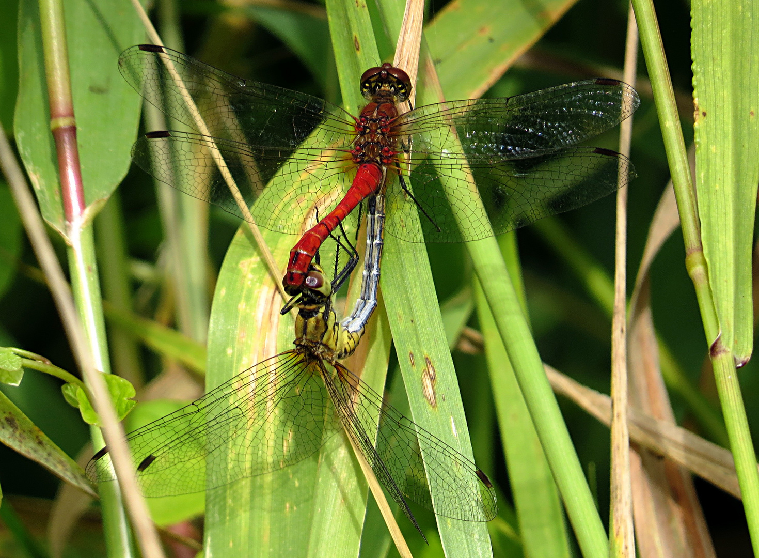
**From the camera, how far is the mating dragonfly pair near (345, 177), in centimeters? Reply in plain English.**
Measured from the camera, the mating dragonfly pair near (345, 177) is 9.1 centimetres away.

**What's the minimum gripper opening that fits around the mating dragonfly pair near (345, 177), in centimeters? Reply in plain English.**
Measured across, the mating dragonfly pair near (345, 177) comes to 5.7 centimetres.

